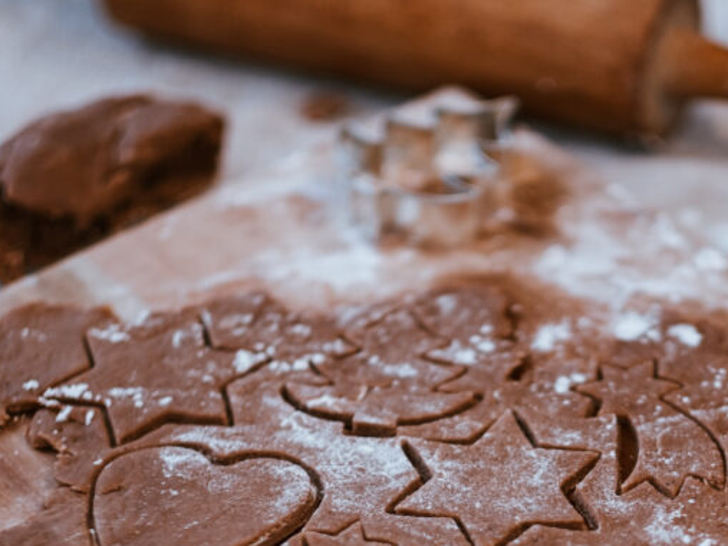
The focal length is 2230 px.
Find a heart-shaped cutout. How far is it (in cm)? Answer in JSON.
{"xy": [190, 519], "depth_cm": 63.4}
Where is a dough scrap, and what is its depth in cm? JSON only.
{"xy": [395, 486], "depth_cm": 64.6}
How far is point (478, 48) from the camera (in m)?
0.83
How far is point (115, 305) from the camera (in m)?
0.72
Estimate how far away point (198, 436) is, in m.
0.67
